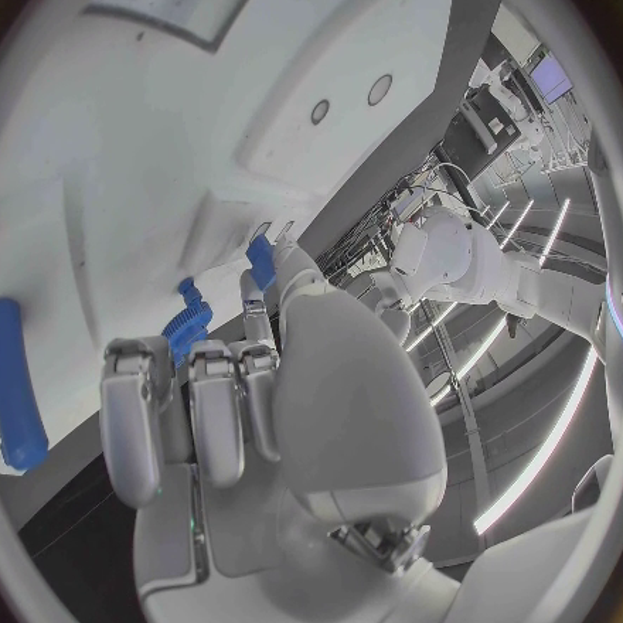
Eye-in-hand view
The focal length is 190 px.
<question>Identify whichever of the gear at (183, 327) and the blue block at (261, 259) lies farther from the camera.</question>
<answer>The gear.</answer>
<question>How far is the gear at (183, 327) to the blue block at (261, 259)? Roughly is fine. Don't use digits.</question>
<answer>Ninety-three millimetres.</answer>
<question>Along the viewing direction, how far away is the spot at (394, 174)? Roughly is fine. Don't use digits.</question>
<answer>Three hundred seventy-one millimetres.</answer>
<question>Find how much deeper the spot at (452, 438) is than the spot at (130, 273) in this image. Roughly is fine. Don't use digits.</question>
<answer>Two thousand two hundred sixty-six millimetres.</answer>
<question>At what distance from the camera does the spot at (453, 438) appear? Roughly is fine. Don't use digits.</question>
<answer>Two thousand three hundred fourteen millimetres.</answer>
